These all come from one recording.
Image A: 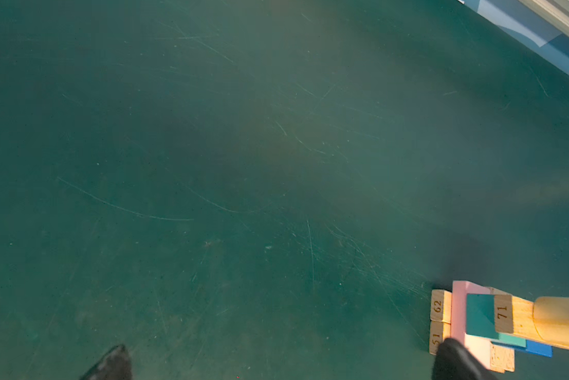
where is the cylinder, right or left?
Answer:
Right.
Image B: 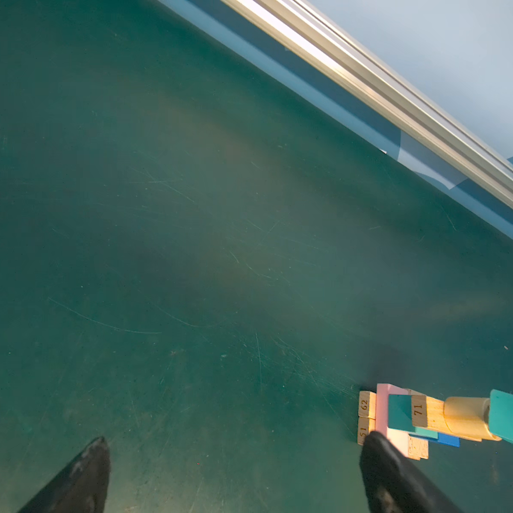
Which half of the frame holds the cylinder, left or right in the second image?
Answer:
Right.
